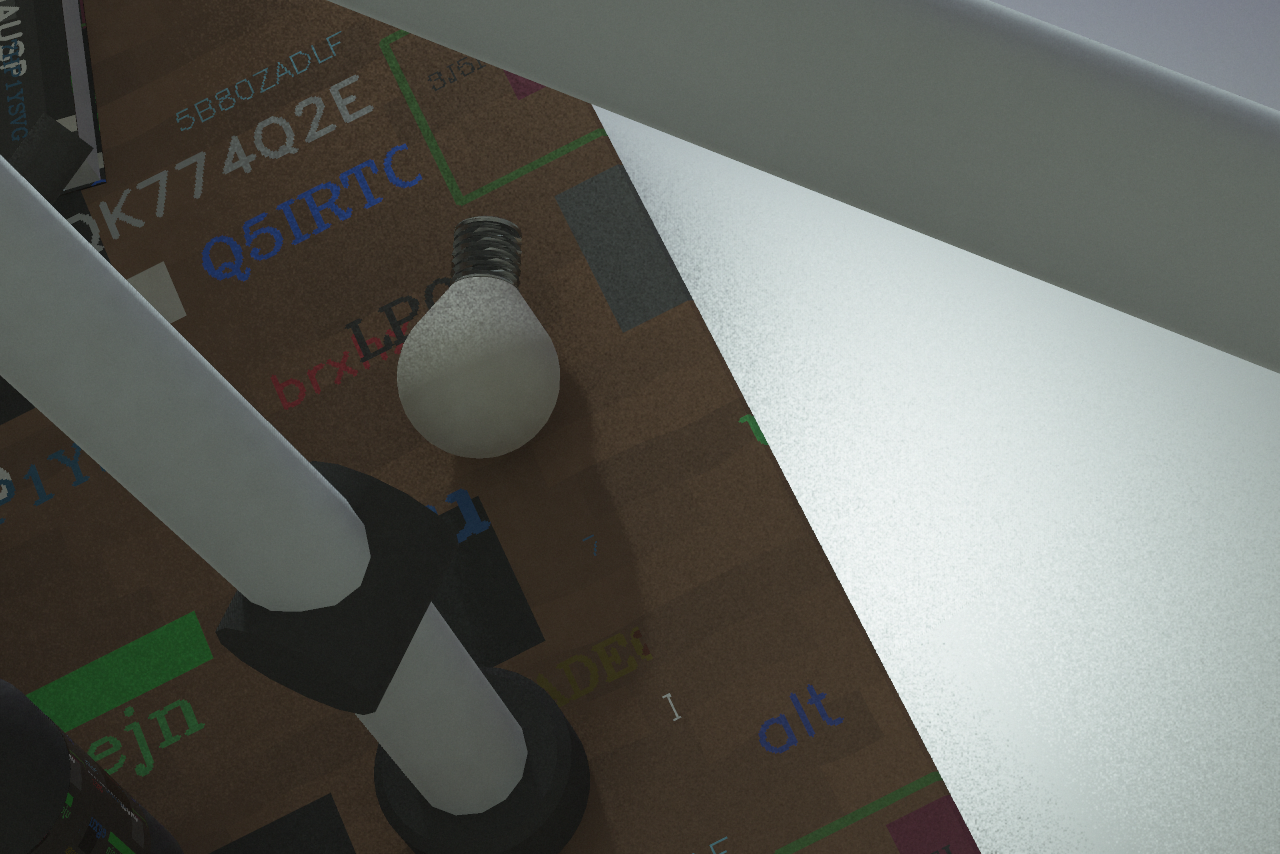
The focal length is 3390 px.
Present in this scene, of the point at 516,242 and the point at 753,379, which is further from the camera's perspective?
the point at 753,379

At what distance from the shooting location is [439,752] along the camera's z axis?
1.095m

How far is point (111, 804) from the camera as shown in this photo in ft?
3.705

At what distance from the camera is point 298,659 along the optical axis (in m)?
0.998

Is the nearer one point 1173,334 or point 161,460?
point 161,460

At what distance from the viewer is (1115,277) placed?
56.6 cm

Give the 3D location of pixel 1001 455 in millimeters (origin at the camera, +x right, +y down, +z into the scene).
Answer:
(237, 19, 2222)

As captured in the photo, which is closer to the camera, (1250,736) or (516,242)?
(516,242)

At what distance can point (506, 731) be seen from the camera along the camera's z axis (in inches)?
44.37

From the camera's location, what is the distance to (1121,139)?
0.559 m

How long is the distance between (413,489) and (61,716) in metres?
0.153

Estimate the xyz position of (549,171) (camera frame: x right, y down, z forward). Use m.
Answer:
(-0.034, -0.097, 1.292)

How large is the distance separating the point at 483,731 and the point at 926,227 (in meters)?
0.553

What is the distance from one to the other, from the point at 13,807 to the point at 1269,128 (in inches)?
24.04

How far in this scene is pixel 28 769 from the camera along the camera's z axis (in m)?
1.068

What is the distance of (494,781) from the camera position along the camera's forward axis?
113.1 centimetres

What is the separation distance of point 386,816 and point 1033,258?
0.626 m
